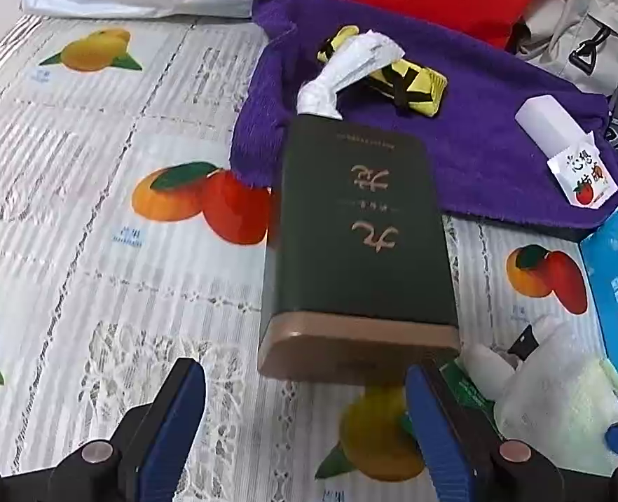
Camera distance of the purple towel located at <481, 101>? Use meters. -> 0.373 m
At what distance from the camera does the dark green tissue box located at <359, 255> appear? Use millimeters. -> 175 mm
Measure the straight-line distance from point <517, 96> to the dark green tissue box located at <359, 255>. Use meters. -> 0.340 m
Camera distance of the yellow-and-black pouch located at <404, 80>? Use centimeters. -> 33.0 cm
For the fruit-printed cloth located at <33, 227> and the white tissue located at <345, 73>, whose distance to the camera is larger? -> the white tissue
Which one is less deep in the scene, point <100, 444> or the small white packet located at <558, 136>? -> point <100, 444>
